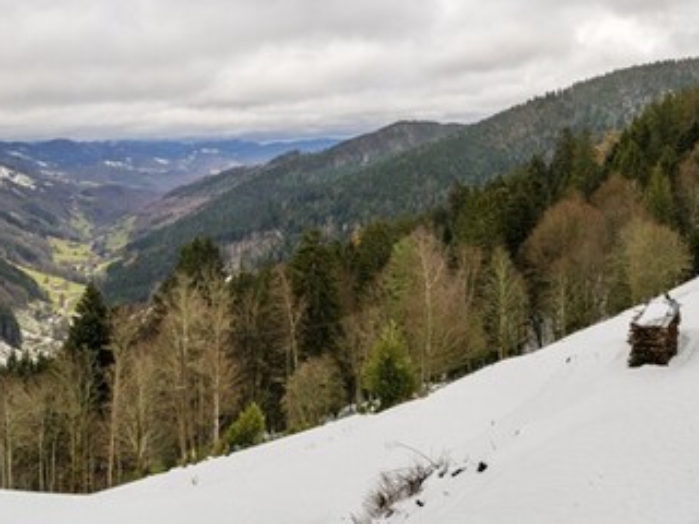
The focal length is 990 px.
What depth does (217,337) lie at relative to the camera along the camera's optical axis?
165 ft

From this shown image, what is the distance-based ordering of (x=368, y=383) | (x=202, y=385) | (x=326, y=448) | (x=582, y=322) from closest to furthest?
(x=326, y=448) < (x=368, y=383) < (x=202, y=385) < (x=582, y=322)

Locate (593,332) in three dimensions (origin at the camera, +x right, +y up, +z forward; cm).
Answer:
(1015, -305, 4516)

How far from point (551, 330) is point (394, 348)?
3430 cm

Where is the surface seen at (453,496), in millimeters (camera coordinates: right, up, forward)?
(2040, -4834, 21155)

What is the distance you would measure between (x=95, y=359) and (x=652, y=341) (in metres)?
40.2

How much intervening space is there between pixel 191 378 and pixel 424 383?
514 inches

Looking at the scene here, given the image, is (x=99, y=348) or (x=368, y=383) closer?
(x=368, y=383)

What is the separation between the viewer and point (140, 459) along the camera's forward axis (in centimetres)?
4864

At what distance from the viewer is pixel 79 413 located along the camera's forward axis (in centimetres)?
5626

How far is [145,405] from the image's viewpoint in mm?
49322

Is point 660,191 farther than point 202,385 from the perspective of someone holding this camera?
Yes

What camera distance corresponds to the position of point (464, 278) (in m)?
64.6

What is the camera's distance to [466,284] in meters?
66.1

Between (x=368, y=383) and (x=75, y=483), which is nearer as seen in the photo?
(x=368, y=383)

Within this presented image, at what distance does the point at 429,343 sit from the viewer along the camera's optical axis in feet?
176

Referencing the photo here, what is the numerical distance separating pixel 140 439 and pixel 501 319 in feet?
77.1

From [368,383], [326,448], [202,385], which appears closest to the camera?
[326,448]

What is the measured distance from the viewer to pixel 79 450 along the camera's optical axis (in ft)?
195

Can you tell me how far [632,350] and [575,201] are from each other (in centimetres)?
5377

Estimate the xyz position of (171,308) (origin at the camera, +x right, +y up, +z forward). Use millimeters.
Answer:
(-10205, -2695, 56015)

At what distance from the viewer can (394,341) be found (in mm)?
45684

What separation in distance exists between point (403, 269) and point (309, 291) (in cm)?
1196
